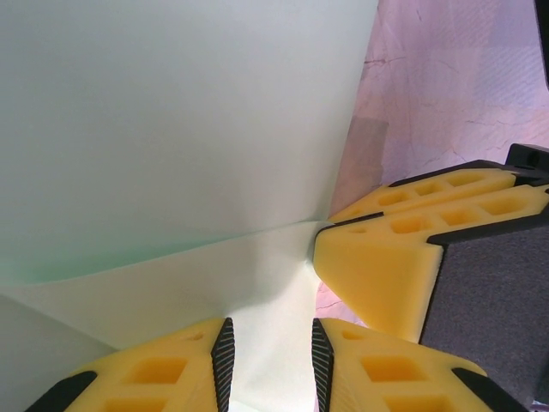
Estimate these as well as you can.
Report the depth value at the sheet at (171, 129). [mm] 68
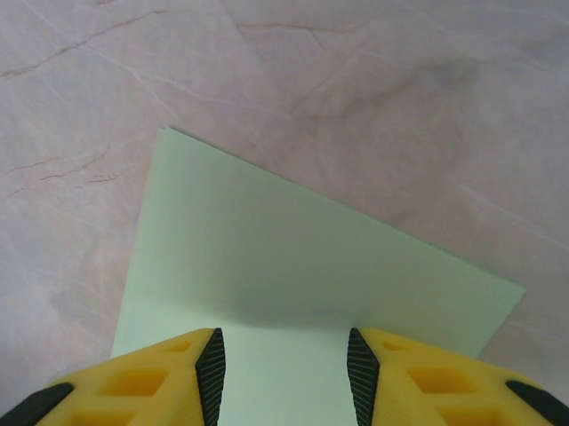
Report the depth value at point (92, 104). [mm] 98
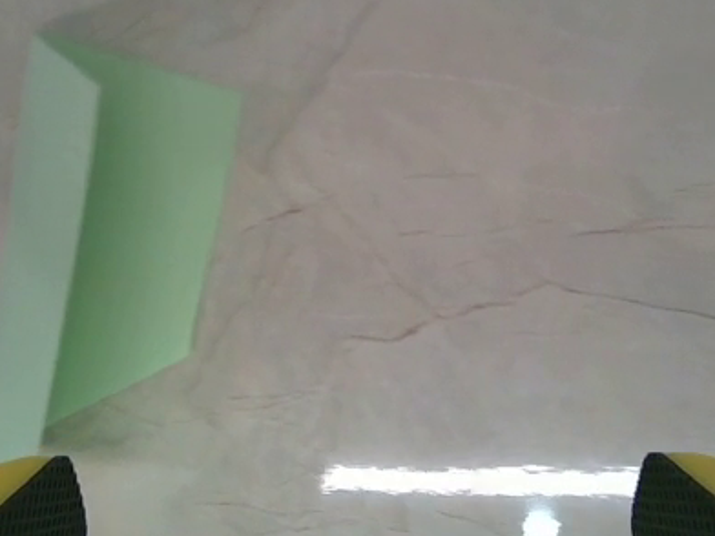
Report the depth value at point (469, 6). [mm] 197
